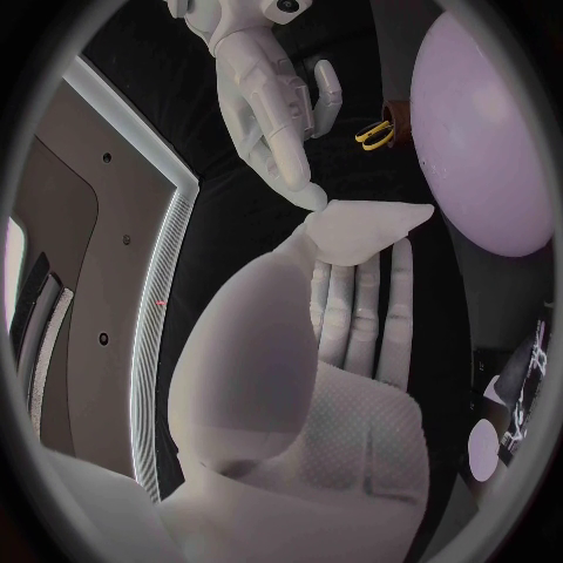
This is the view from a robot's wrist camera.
**Question:** what is distance of the point at (209, 134) to the camera
A. 183.1 cm
B. 100.4 cm
**Answer:** B

**Question:** Work out how far the point at (192, 133) is from the camera's viewpoint.
A. 97.8 cm
B. 67.9 cm
C. 32.8 cm
D. 47.2 cm
**Answer:** A

**Question:** Which object, the point at (218, 170) or the point at (190, 273), has more distance to the camera?
A. the point at (190, 273)
B. the point at (218, 170)
**Answer:** B

**Question:** depth of the point at (201, 285)
A. 663.0 cm
B. 184.6 cm
C. 349.8 cm
D. 97.4 cm
**Answer:** D

**Question:** how far away is the point at (218, 170) from the point at (192, 133)
A. 36.1 cm
B. 22.4 cm
**Answer:** A

**Question:** Could you work out the distance between the point at (209, 134) and the point at (190, 273)?
A. 46.3 cm
B. 92.0 cm
**Answer:** B

